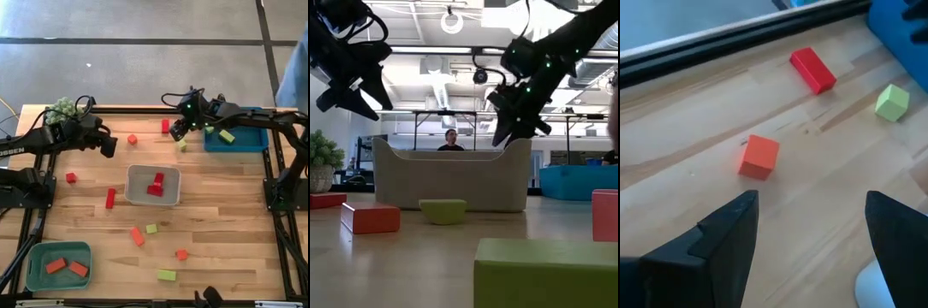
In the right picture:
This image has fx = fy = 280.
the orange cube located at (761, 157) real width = 3 centimetres
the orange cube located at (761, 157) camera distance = 26 centimetres
